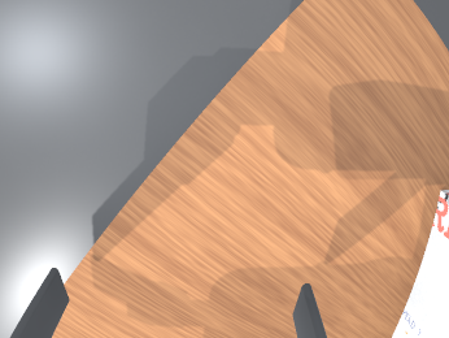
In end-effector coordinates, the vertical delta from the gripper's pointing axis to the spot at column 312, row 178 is 3.3 centimetres up.
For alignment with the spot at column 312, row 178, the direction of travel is right.
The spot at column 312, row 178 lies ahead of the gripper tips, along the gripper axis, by 1.8 centimetres.
